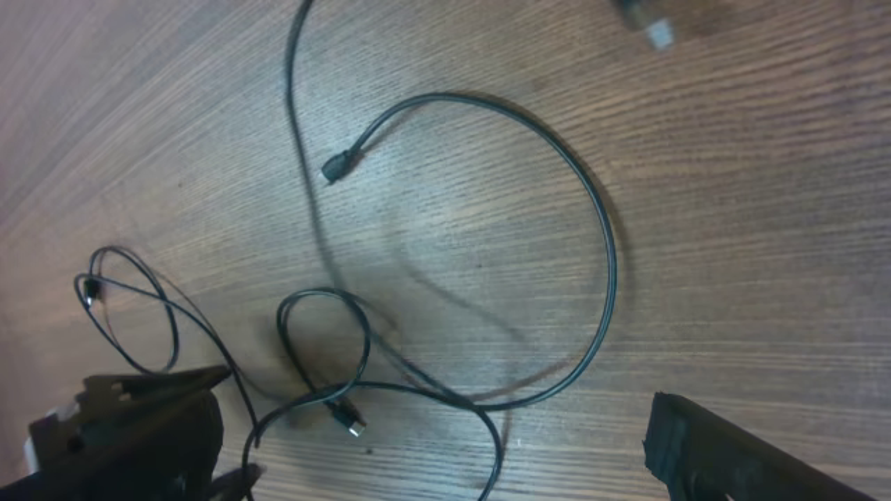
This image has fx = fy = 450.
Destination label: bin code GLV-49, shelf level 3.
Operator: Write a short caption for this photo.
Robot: Dark cables on a wooden surface
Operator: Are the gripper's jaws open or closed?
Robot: The gripper is open, with a wide gap between its jaws.
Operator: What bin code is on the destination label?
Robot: The bin code on the label is GLV-49.
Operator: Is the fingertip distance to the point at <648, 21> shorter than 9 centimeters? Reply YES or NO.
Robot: NO.
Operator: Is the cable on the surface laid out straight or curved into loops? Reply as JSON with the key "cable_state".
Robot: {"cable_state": "looped"}
